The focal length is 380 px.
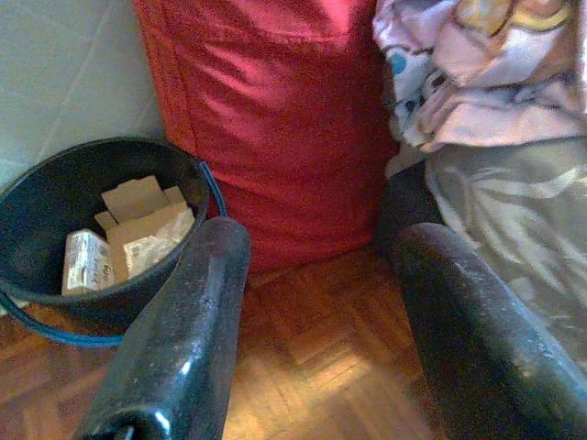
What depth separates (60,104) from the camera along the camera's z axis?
1.767ft

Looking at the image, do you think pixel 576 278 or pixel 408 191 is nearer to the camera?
pixel 576 278

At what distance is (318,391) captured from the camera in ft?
1.992

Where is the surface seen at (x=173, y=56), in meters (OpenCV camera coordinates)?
(-0.143, -0.196, 0.439)

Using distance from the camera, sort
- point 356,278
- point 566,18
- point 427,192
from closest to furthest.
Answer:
1. point 566,18
2. point 427,192
3. point 356,278

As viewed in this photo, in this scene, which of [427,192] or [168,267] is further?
[427,192]

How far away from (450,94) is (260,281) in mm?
490

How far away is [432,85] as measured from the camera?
0.452 meters

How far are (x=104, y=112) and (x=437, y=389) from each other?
630 mm

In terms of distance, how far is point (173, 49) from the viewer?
43.2 centimetres

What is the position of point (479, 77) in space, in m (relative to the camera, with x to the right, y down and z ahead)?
(0.197, -0.150, 0.384)

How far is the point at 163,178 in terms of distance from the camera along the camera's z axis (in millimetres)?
630

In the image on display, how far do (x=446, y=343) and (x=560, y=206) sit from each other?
15.81 inches

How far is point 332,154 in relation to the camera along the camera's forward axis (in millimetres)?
599

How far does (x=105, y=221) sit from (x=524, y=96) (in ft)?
2.139

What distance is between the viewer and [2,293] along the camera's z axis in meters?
0.439

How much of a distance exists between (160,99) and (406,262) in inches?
19.43

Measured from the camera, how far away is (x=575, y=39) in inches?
13.67

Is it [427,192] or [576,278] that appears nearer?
[576,278]

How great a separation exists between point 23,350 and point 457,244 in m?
0.807

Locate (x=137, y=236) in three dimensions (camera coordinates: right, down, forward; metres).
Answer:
(-0.276, 0.029, 0.651)

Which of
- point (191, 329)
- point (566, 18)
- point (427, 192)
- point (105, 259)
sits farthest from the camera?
point (105, 259)

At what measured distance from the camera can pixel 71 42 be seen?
0.494 metres
